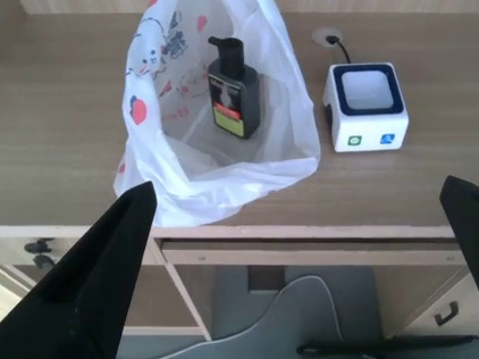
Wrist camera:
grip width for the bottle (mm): 65
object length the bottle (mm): 134
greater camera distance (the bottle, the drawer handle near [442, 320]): drawer handle
